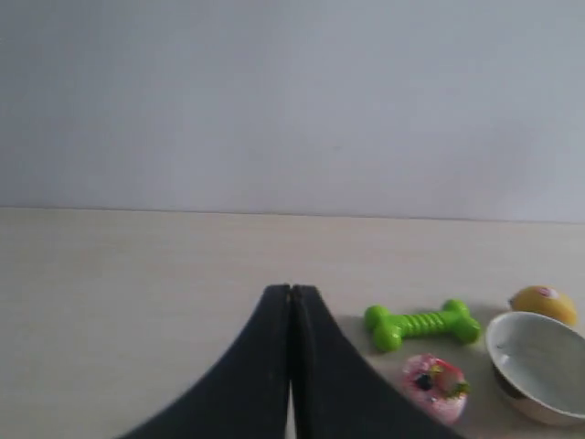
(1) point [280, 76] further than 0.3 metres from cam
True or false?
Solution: True.
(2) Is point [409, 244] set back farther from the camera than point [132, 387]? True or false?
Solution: True.
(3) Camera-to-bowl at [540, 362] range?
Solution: 0.517 metres.
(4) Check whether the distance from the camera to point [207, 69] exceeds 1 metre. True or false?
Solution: False.
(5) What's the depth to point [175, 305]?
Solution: 0.554 metres.
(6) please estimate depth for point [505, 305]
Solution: 0.606 metres.
